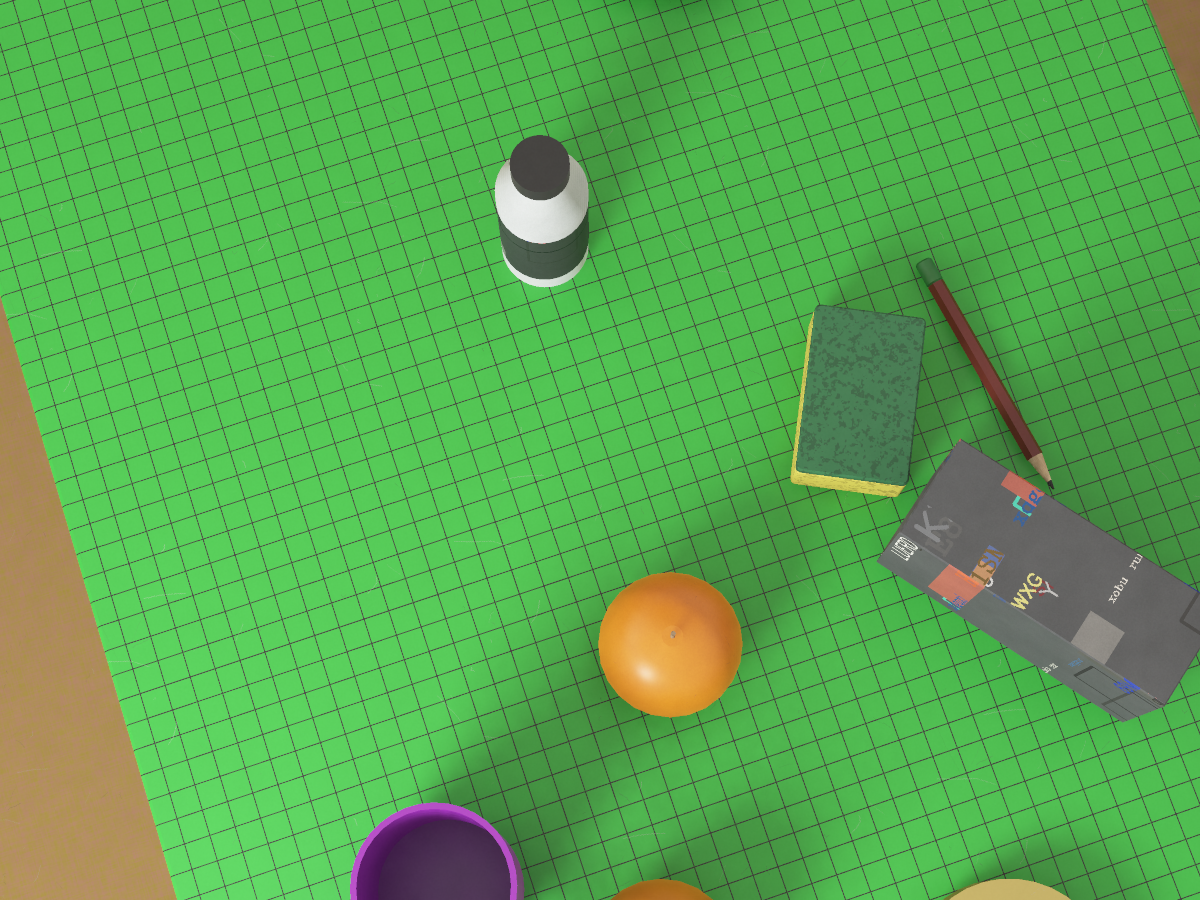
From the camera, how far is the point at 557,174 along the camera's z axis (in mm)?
1104

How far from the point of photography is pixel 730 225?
124.1 cm

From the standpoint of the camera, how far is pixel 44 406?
3.994ft

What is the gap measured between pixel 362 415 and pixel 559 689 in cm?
18.5

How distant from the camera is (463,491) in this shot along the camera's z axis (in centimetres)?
120.8

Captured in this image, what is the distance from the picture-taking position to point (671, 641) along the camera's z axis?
3.682 ft

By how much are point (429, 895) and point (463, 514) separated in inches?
8.01

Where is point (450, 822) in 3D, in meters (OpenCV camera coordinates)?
(-0.079, 0.196, 1.167)

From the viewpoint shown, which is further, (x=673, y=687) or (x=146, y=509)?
(x=146, y=509)

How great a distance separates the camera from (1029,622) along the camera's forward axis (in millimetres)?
1112

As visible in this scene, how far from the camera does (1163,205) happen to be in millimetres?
1244

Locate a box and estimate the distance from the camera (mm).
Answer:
[1048, 584], 1107 mm

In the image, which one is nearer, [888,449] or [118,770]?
[888,449]

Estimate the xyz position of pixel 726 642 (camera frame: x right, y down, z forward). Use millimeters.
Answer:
(65, 98, 1133)

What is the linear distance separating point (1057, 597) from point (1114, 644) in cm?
3.6

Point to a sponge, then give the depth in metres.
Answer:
(858, 401), 1.181 metres

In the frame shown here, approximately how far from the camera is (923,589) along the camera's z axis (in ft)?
3.905

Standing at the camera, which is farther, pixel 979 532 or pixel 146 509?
pixel 146 509

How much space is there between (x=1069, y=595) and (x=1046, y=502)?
4.8cm
